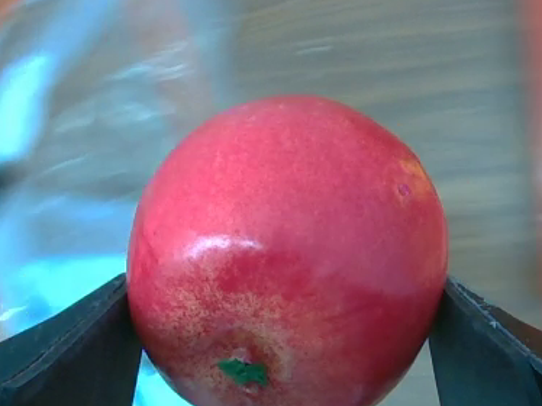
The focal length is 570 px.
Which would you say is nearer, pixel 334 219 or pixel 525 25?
pixel 334 219

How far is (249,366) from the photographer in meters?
0.112

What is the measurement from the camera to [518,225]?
341 millimetres

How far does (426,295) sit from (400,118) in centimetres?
27.1

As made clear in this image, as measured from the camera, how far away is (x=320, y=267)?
0.106 m

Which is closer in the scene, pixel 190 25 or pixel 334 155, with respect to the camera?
pixel 334 155

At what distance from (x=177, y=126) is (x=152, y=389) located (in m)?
0.202

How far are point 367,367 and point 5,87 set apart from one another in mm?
495

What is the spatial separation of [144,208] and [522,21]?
308 millimetres

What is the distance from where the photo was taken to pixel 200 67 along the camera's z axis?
435 mm

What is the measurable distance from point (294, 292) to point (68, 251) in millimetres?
405

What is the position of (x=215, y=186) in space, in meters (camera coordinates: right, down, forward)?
(-0.011, -0.003, 0.111)

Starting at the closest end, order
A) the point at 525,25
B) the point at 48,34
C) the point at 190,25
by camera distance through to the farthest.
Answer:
1. the point at 525,25
2. the point at 190,25
3. the point at 48,34

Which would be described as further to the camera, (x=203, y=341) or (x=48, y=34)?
(x=48, y=34)

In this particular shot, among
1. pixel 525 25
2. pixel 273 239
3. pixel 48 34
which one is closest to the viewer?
pixel 273 239

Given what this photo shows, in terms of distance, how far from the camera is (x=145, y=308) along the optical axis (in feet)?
0.389

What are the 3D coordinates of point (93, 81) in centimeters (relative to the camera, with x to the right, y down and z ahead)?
(-14.6, -9.9, 47.6)

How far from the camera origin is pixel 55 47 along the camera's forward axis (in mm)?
493

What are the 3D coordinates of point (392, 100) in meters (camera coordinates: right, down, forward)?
(0.080, -0.067, 0.376)

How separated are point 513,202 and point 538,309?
6.6cm

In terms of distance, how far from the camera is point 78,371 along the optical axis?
0.325ft

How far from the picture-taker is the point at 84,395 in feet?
0.335

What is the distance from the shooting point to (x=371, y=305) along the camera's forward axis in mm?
108
